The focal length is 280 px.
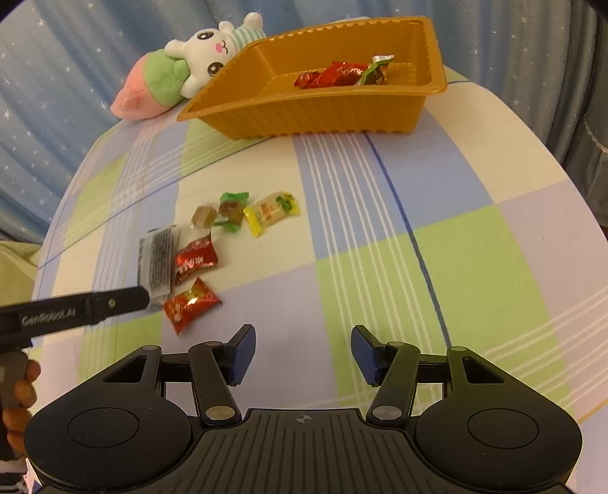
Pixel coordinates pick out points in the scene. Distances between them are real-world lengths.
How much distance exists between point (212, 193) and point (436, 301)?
0.779ft

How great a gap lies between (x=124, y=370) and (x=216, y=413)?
0.128ft

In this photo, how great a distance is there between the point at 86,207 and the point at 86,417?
1.719 ft

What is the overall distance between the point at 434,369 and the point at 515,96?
1.238 m

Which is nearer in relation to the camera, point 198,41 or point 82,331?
point 82,331

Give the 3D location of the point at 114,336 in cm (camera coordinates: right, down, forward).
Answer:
(-19.6, 7.6, 24.4)

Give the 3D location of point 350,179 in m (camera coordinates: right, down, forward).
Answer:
(0.041, -0.072, 0.235)

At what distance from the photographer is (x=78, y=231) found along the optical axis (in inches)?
14.92

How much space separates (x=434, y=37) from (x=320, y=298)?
0.940ft

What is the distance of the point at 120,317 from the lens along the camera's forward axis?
0.252 m

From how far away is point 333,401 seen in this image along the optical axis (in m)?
0.160

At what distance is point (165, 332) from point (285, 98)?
8.87 inches

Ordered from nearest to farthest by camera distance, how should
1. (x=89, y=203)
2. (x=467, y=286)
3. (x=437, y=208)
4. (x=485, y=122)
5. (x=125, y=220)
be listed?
(x=467, y=286) < (x=437, y=208) < (x=485, y=122) < (x=125, y=220) < (x=89, y=203)

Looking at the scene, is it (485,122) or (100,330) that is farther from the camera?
(100,330)

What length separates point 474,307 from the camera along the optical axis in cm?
15.7

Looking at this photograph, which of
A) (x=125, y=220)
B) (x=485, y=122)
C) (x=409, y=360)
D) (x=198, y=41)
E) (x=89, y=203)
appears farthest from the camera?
(x=89, y=203)

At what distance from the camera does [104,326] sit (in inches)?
10.08

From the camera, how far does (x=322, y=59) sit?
330mm

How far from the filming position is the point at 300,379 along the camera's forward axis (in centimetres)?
17.3

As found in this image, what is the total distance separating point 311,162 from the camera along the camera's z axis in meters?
0.261

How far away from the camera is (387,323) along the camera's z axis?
0.566 ft

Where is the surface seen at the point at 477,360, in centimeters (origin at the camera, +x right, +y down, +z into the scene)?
(5.6, 3.1, 7.5)

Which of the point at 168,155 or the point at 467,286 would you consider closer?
the point at 467,286
